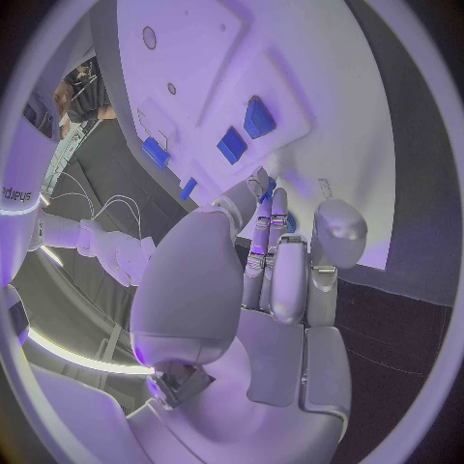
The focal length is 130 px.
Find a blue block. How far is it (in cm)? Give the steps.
Location: (258, 121)
Edge pixels: (247, 106), (266, 134)
Size in pixels = √((266 - 247)² + (134 - 106)²) = 34 px
True size ≈ 2.0 cm
Distance from the camera = focal length · true size / size in pixels = 130 · 2.0 / 34 = 7.6 cm
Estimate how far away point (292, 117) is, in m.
0.07
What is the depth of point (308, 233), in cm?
15.6
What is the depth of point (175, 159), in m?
0.25
